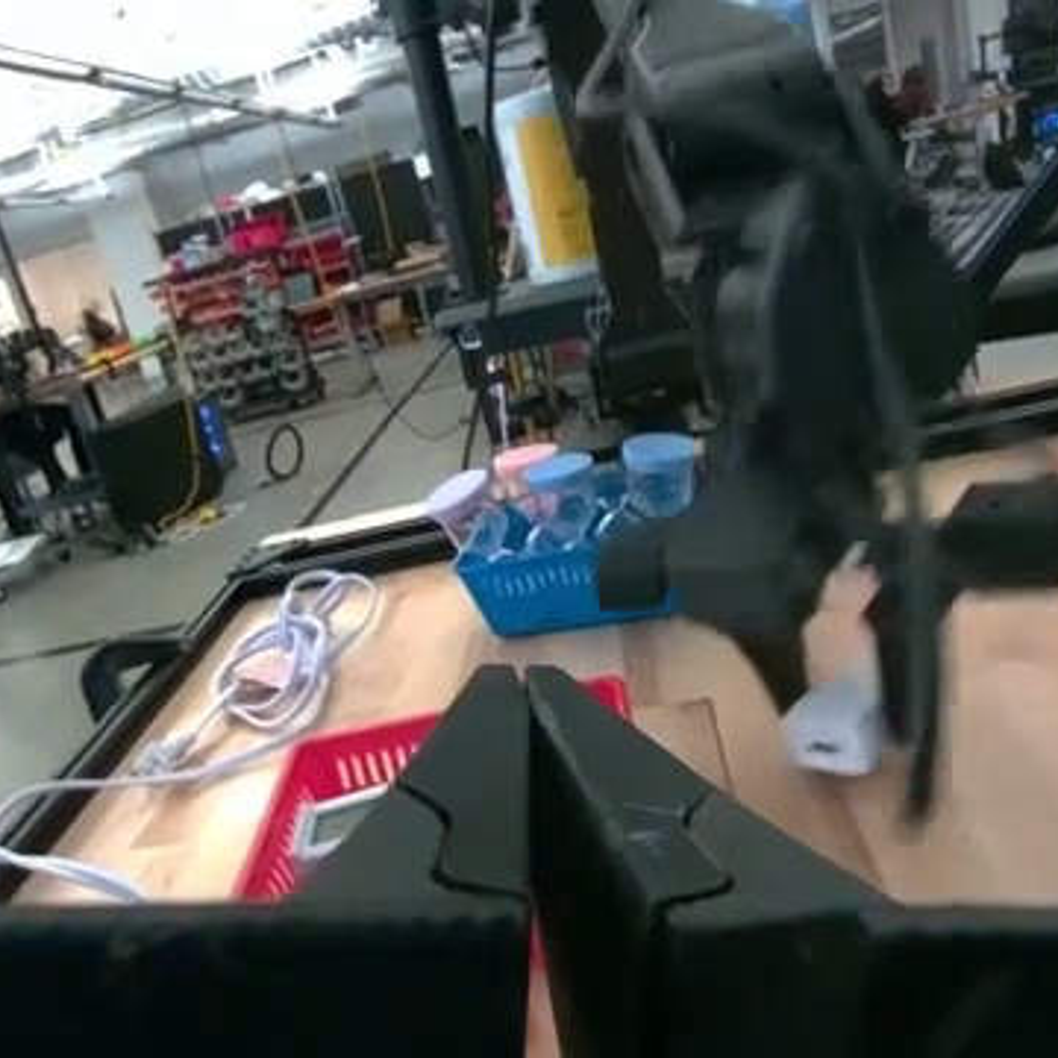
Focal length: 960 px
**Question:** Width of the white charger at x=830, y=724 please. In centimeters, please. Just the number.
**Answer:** 3.9

